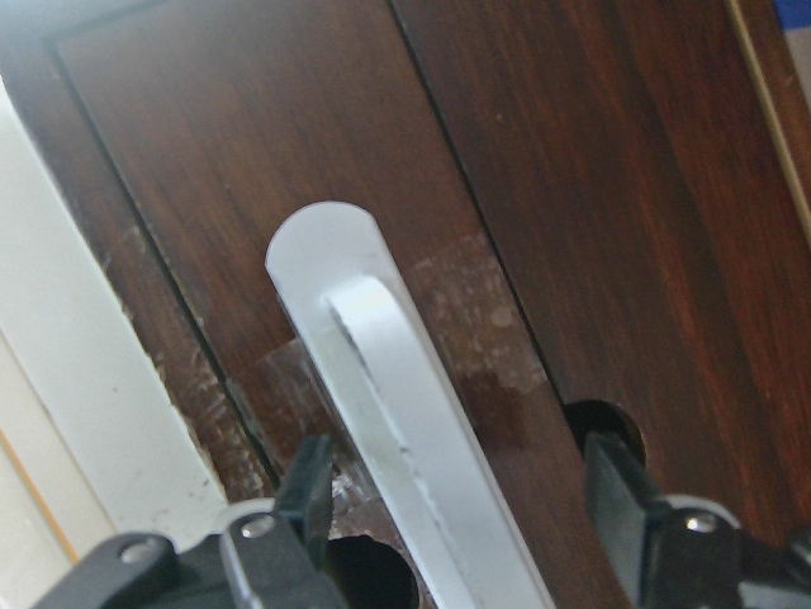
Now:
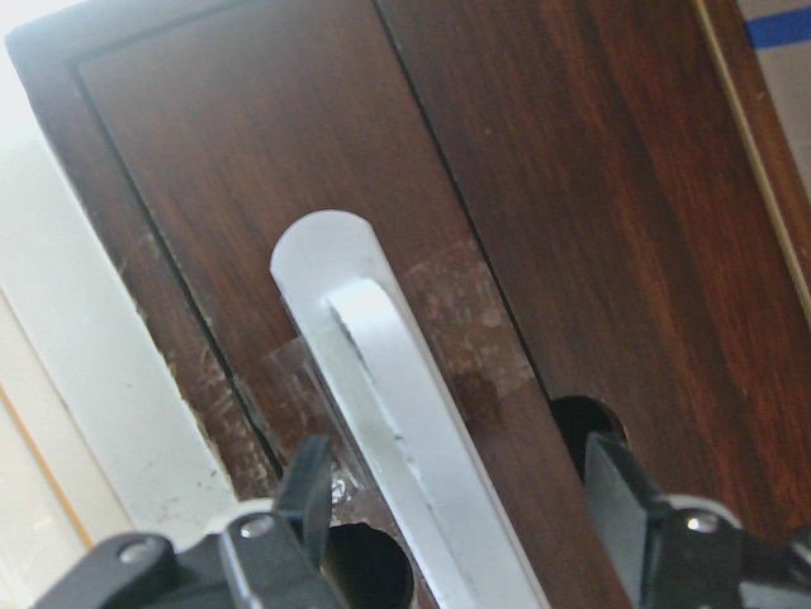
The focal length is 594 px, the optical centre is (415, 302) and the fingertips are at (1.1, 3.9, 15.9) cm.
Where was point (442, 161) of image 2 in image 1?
[450, 149]
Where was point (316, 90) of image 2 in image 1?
[314, 72]
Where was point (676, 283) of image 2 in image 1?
[697, 281]
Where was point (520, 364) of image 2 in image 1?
[532, 366]
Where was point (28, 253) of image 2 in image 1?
[4, 247]
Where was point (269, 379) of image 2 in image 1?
[264, 384]
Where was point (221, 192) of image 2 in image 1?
[212, 182]
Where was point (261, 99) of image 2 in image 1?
[256, 82]
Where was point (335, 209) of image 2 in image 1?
[335, 201]
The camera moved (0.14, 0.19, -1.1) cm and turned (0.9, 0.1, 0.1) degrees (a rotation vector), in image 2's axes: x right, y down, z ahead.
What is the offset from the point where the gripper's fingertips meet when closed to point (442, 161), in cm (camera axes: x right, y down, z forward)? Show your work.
In image 1: (450, 149)
Lens distortion: small
Corrected for the turn = (450, 149) rotated by (-0.9, -0.1, -0.1) degrees = (449, 159)
Disparity in x = 449 - 442 = 7 px, too small to triangulate
Depth by eye ~ 17.1 cm
Right of the camera = (x - centre x) * depth / focal length = (442 - 415) * 17.1 / 594 = 0.8 cm
Down from the camera = (y - centre y) * depth / focal length = (161 - 302) * 17.1 / 594 = -4.1 cm
Offset = (right, down, depth) - fingertips = (0.8, -4.1, 17.1) - (1.1, 3.9, 15.9) = (-0.3, -8.0, 1.2) cm
Would closing now pinch that exact spot? no
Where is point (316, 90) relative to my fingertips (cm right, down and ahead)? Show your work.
In image 1: (314, 72)
Lens distortion: small
Corrected for the turn = (314, 72) rotated by (-0.9, -0.1, -0.1) degrees = (313, 83)
Disparity in y = 83 - 90 = -7 px, too small to triangulate
Depth by eye ~ 16.1 cm
Right of the camera = (x - centre x) * depth / focal length = (316 - 415) * 16.1 / 594 = -2.7 cm
Down from the camera = (y - centre y) * depth / focal length = (90 - 302) * 16.1 / 594 = -5.7 cm
Offset = (right, down, depth) - fingertips = (-2.7, -5.7, 16.1) - (1.1, 3.9, 15.9) = (-3.8, -9.6, 0.2) cm
Would closing now pinch that exact spot? no
